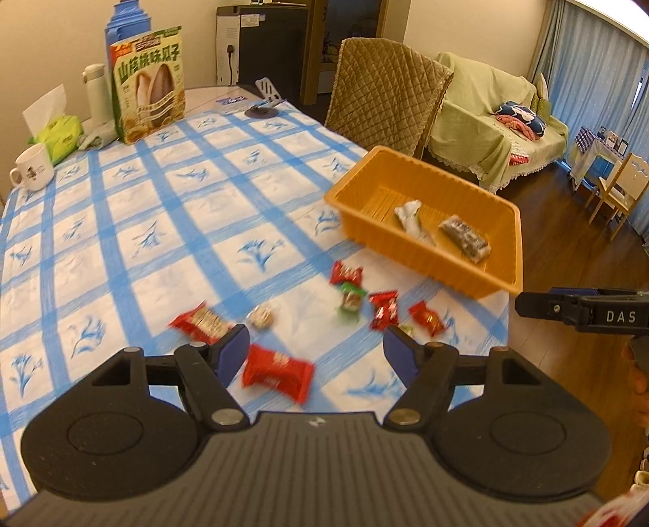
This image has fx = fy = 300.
Check the photo: how much farther is point (486, 177) than point (144, 234) (centimetres)? Round it.
=> 129 centimeters
Distance of point (410, 266) from the lens (centimetres)? Round it.
=> 38 centimeters
Does point (278, 226) appear deeper in the image than point (541, 286)? Yes or no?
=> no
In this picture, how far from the camera is point (508, 279) (centimetres)? Round it.
=> 33 centimeters
Range to point (117, 85) (centimetres)? Round it.
=> 44 centimeters
In three-dimensional space, how far apart are point (117, 85) and point (278, 226) (centimetres)? Round it.
=> 46 centimeters
